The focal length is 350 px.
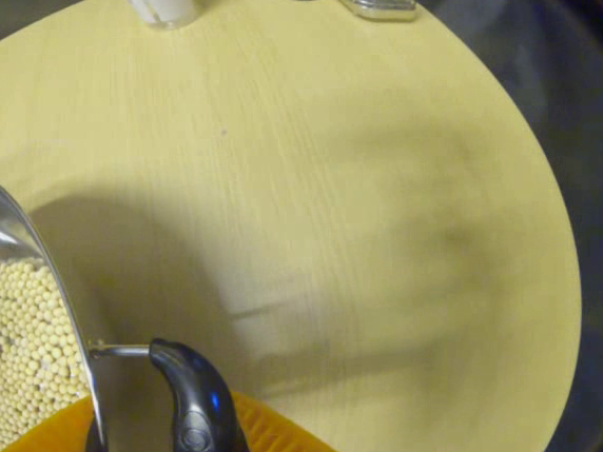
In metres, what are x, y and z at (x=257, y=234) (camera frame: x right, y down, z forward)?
(-0.024, 0.005, 0.188)

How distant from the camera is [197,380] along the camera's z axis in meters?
0.089

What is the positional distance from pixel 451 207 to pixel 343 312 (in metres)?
0.101

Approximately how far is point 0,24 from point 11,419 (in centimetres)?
53.6

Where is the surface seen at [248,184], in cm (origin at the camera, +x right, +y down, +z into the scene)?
(-3.0, -2.7, 19.6)

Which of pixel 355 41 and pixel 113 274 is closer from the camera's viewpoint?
pixel 113 274

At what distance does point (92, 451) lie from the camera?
0.212 feet

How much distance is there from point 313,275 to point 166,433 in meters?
0.130

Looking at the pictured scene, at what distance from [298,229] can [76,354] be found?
0.501ft

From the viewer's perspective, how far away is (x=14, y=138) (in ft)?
0.656

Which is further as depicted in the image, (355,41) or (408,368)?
(355,41)

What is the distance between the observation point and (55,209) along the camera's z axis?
183 mm

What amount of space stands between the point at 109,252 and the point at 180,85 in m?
0.145

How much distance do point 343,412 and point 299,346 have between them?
5.1cm

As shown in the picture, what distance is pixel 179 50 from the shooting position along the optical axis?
22.8 cm

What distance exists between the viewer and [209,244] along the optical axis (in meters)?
0.184

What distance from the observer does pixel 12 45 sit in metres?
0.241

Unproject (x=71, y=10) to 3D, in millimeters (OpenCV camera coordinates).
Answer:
(-225, -309, 256)

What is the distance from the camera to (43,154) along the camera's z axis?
19.6 cm

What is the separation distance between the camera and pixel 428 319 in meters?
0.179
